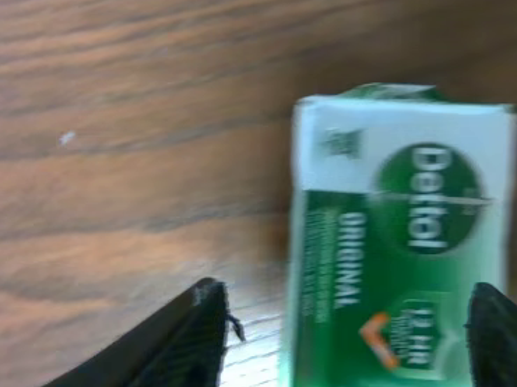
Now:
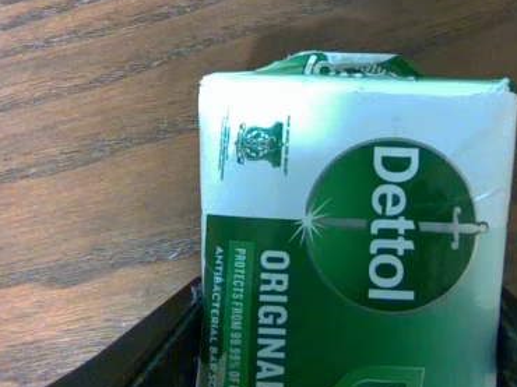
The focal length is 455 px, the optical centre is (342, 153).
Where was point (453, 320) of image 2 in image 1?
moved
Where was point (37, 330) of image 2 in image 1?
[134, 263]
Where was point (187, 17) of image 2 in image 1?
[260, 40]
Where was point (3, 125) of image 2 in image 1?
[118, 111]
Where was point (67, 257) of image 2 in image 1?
[160, 210]
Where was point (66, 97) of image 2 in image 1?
[166, 93]
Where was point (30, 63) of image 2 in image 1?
[141, 67]
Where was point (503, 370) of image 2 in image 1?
on the gripper
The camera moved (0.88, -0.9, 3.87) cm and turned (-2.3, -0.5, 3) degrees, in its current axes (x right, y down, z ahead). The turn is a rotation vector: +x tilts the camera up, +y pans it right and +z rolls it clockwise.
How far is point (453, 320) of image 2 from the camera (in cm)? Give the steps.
Same point in image 1: it moved, so can't triangulate
Estimated depth ≈ 7.1 cm
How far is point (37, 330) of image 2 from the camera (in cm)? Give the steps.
Same point in image 1: (134, 263)
Lens distortion: small
With the camera's turn undone = (134, 263) rotated by (2.3, 0.5, -3) degrees = (146, 254)
Shift in x = 146 - 37 = 109 px
Pixels from centre = 146 - 342 = -196 px
Depth = (focal length × move right - pixels from centre × move ahead) / shift = (455 × 0.88 - (-196) × 3.87) / 109 = (400.4 - (-758.52)) / 109 = 1158.92 / 109 = 10.6 cm
